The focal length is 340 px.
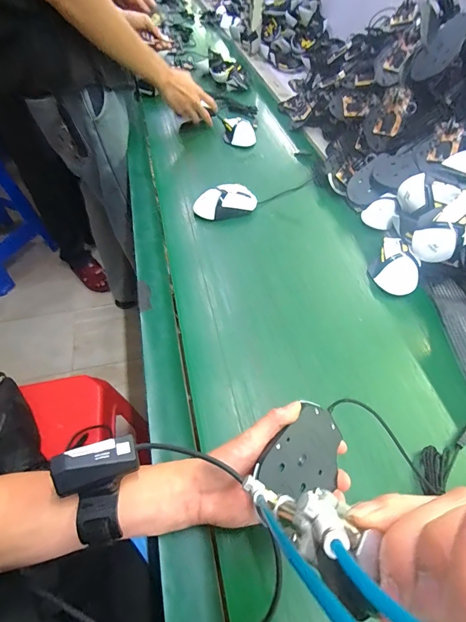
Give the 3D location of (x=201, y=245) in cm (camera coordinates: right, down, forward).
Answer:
(-5.7, -12.1, 61.9)

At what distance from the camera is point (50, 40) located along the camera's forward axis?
0.850 meters

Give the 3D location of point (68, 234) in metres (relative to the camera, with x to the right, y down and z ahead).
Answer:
(-0.874, -0.409, 1.781)

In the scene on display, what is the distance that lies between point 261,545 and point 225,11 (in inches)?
84.43

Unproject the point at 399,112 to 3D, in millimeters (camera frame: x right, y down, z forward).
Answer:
(336, -400, 677)

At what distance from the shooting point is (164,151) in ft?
2.963

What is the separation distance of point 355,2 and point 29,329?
5.954ft

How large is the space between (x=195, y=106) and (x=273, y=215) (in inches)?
15.16

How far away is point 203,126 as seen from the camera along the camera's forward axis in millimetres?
929

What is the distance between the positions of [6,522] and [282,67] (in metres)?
1.513

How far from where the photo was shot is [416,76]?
673mm

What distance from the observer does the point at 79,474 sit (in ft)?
0.954

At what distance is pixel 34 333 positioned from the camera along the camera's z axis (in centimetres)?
150.4

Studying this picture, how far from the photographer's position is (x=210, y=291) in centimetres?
53.9

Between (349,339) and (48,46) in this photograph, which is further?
(48,46)

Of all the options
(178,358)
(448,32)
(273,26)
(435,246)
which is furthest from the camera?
(273,26)

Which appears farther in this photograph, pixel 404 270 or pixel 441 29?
pixel 441 29

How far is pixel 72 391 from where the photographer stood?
733 millimetres

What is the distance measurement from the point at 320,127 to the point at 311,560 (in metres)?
1.009

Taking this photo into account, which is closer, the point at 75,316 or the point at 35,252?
the point at 75,316

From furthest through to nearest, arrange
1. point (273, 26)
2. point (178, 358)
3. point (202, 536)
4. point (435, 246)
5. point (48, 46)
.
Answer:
point (273, 26), point (48, 46), point (435, 246), point (178, 358), point (202, 536)

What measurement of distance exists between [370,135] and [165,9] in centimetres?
182.4

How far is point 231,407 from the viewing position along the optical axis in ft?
1.422
